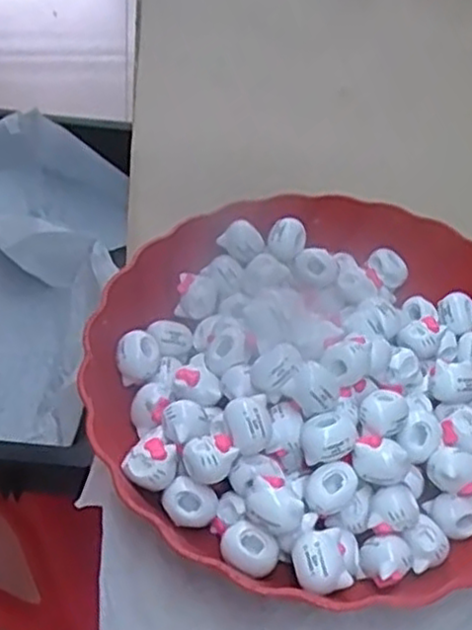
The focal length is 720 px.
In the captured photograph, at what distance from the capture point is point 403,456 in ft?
1.041

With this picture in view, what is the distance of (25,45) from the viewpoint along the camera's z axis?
2.636 m

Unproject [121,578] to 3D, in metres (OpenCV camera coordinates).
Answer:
(-0.050, 0.116, 0.319)

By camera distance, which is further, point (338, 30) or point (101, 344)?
point (338, 30)

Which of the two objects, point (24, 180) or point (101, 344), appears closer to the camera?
point (101, 344)

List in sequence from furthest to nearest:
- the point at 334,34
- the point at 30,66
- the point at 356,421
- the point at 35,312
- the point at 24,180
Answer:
the point at 30,66
the point at 24,180
the point at 35,312
the point at 334,34
the point at 356,421

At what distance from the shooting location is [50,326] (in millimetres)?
727

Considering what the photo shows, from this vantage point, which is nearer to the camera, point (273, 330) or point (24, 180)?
point (273, 330)

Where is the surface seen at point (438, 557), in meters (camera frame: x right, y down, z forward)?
(0.091, 0.109, 0.316)

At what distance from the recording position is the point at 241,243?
41.9cm

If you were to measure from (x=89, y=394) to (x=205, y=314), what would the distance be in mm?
96

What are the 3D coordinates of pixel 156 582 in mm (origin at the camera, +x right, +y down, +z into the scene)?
(-35, 118, 320)

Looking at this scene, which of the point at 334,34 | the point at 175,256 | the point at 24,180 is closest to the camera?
the point at 175,256

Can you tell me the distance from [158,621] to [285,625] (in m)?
0.055

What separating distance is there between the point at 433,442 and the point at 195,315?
15.0cm

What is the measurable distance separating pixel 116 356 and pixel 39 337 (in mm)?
385

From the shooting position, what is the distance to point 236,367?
0.355 m

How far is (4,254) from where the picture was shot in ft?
2.563

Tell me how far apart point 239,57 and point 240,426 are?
1.243ft

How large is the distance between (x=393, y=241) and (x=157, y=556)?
0.232m

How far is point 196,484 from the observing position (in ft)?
1.064

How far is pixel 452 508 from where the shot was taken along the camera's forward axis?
33.0 cm

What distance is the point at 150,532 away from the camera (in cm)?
33.2
